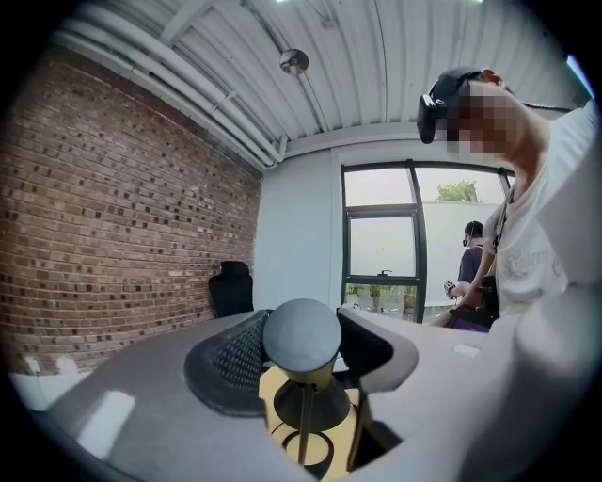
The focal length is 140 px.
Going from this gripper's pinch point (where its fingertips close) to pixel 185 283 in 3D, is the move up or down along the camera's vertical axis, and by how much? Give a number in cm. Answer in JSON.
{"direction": "down", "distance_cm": 33.6}

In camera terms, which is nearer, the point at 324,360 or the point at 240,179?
the point at 324,360

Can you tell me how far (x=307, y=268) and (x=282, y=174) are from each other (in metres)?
1.397

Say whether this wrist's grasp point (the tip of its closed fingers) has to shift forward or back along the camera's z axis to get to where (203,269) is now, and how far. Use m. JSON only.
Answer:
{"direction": "forward", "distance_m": 1.116}

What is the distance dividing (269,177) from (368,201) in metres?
1.493

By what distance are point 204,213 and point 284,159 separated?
1.449m

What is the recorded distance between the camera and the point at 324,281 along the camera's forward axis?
1578mm

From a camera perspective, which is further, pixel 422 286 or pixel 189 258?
pixel 422 286

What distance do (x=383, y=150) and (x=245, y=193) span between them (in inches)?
73.77

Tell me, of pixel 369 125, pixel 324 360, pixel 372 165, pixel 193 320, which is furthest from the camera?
pixel 372 165

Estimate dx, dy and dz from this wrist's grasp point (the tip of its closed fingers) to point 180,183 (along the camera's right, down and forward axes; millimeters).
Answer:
(-1078, -564, 877)

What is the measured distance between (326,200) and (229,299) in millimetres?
1529

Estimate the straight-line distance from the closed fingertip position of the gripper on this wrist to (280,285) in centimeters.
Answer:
174.5

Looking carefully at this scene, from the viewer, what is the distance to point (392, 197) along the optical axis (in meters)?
1.629

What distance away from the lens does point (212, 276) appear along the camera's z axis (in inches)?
51.47

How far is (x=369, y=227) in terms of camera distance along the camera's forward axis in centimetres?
169.2

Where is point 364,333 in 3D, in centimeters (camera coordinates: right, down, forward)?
(3.6, 5.3, 6.9)

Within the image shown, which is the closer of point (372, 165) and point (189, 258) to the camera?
point (189, 258)

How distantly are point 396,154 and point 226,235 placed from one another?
2.356 meters

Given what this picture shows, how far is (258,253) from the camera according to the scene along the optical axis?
76.07 inches

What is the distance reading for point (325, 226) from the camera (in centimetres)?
165.1

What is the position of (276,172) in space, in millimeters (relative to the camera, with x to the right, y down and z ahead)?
(-379, -1040, 2041)

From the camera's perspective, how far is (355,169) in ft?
6.067

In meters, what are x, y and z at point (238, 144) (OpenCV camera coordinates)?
(-0.724, -1.118, 1.392)

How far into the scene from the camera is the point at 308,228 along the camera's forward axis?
172.7cm

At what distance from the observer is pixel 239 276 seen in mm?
1384

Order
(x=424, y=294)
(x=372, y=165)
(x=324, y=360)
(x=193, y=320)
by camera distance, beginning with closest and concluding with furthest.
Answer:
(x=324, y=360) → (x=193, y=320) → (x=424, y=294) → (x=372, y=165)
